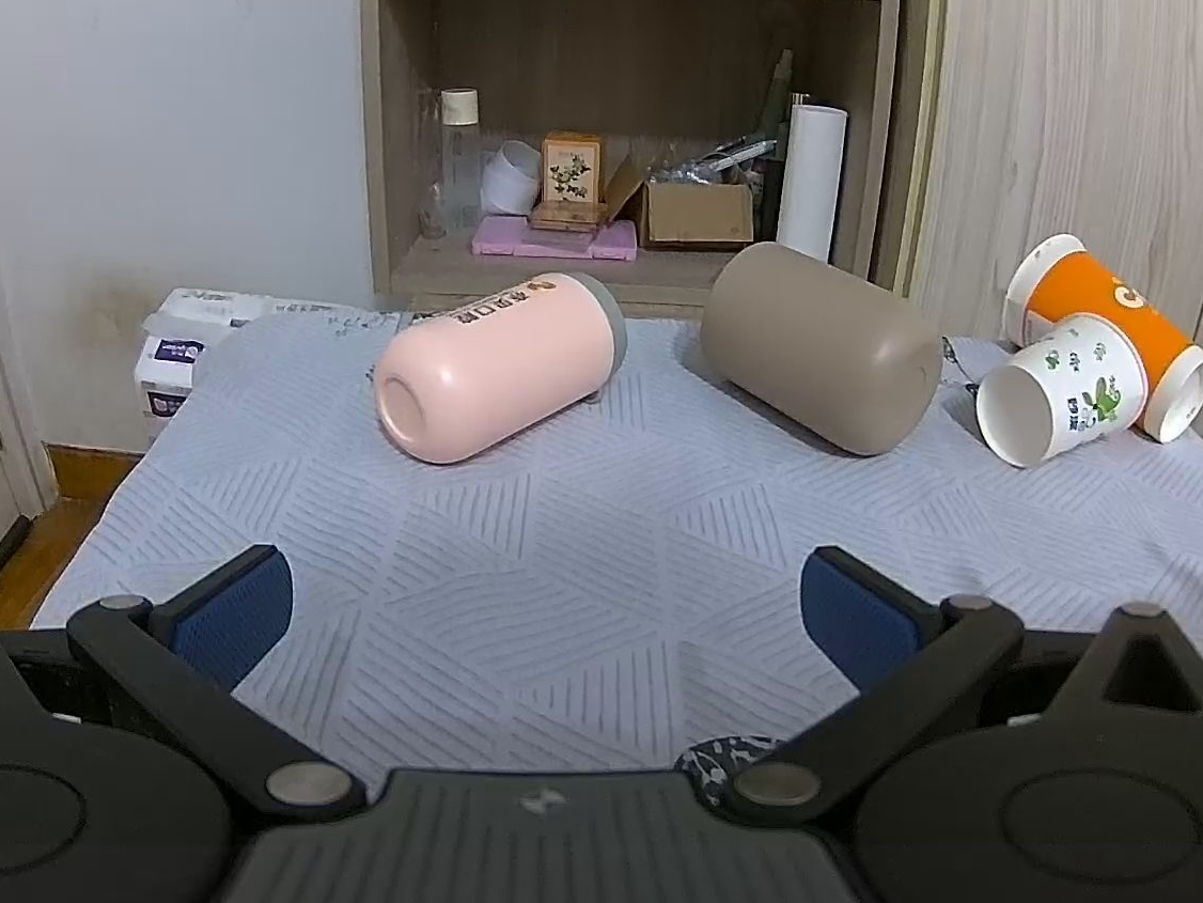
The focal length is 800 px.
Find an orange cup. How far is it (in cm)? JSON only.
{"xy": [1059, 283], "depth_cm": 41.1}
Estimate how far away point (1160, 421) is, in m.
0.349
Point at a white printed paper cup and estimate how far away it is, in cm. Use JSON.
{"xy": [1071, 389], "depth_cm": 31.8}
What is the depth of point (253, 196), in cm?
112.0
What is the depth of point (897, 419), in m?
0.338
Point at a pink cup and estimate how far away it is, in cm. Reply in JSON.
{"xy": [483, 370], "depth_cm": 32.5}
